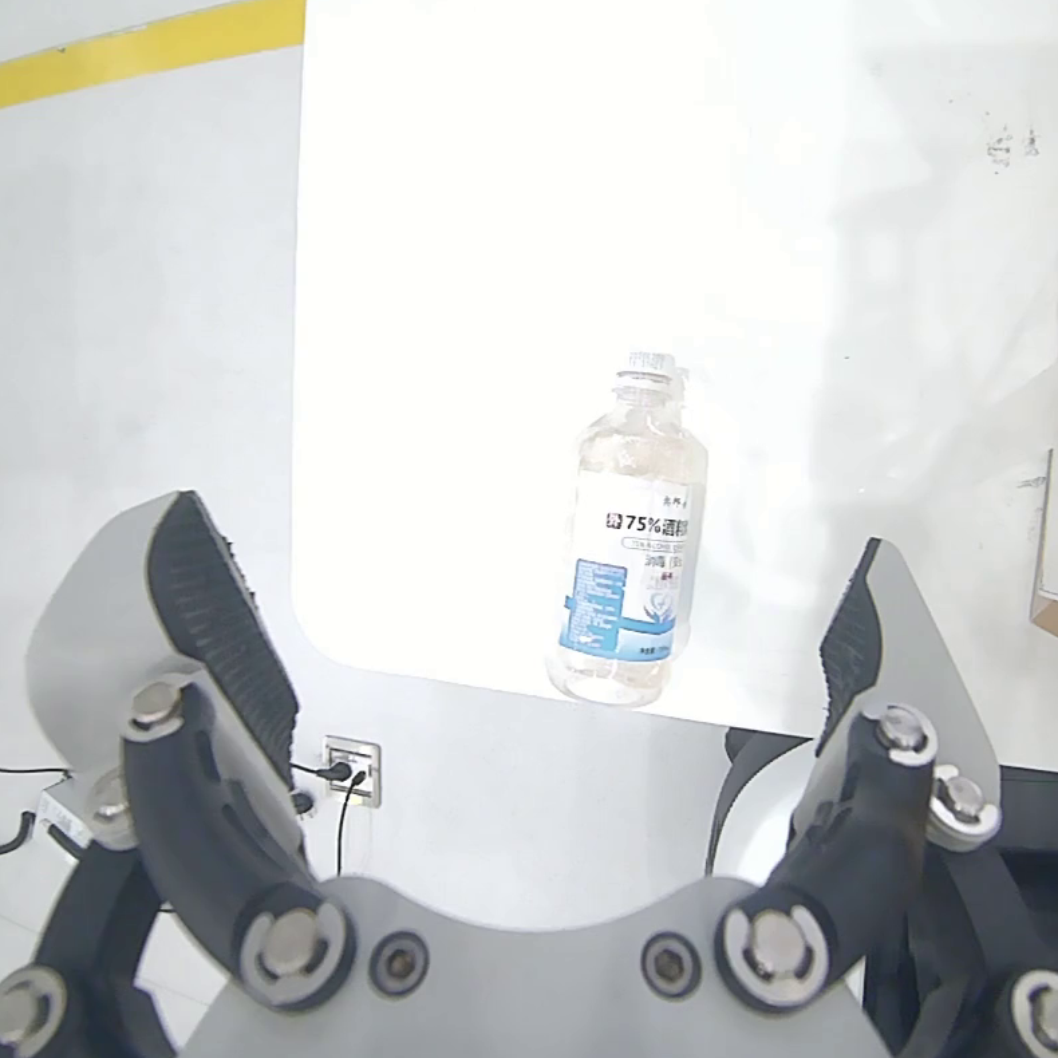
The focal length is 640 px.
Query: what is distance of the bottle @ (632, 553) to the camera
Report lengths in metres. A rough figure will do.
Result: 0.31m or so.
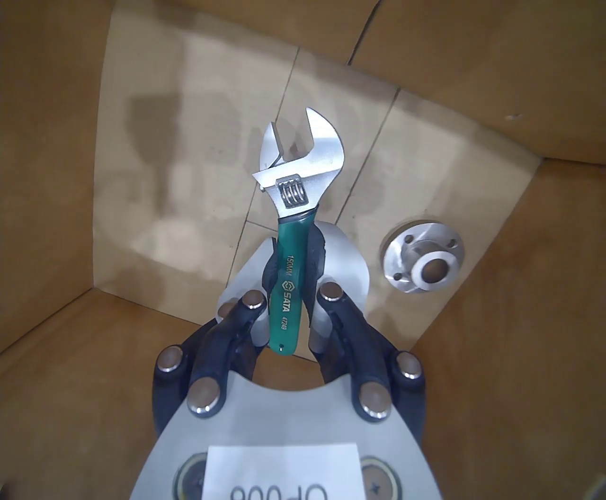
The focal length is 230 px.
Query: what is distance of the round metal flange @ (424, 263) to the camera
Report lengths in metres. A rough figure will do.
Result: 0.15m or so.
